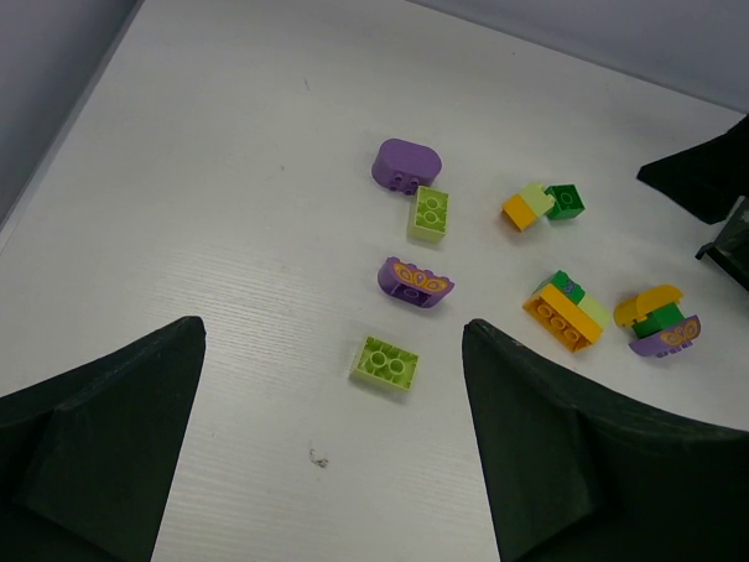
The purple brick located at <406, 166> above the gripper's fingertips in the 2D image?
Yes.

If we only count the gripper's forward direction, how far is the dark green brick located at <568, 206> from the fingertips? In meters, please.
Approximately 0.291 meters.

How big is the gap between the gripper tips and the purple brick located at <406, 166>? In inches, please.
My estimate: 13.3 inches.

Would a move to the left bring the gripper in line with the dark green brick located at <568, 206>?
No.

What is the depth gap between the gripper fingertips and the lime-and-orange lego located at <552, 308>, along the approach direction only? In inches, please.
6.7 inches along the approach axis.

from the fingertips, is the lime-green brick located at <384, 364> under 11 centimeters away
No.

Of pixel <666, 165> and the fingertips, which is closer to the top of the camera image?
Pixel <666, 165> is closer to the top edge than the fingertips.

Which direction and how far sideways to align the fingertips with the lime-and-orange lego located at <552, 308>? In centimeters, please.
It's 19.0 centimeters to the right.

